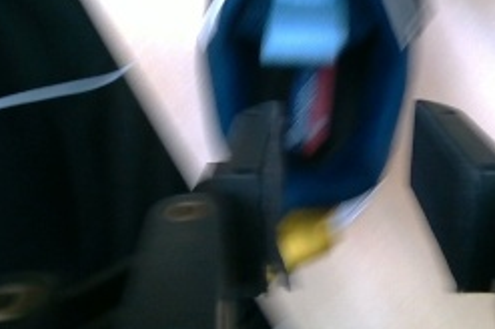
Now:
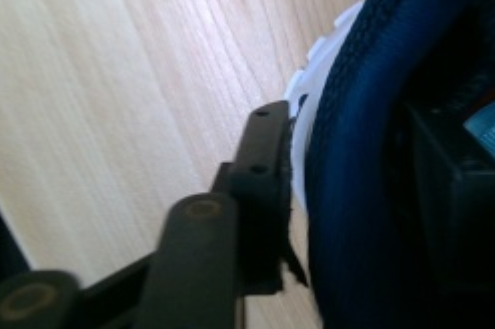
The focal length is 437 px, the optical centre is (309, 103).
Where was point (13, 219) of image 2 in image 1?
[197, 146]
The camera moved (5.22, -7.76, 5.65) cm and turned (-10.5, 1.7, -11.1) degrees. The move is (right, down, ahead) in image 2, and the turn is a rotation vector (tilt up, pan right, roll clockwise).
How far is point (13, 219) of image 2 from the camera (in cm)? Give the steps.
Match in image 1: (197, 146)
Lens distortion: small
Without the rotation = (197, 146) rotated by (10.5, -1.7, 11.1) degrees = (184, 42)
Shift in y = 42 − 219 = -177 px
Pixels from centre = 42 − 103 = -61 px
Depth = (focal length × move down − pixels from centre × move ahead) ÷ shift = (437 × (-7.76) − (-61) × 5.65) ÷ (-177) = (-3391.12 − (-344.65)) ÷ (-177) = -3046.47 ÷ (-177) = 17.2 cm
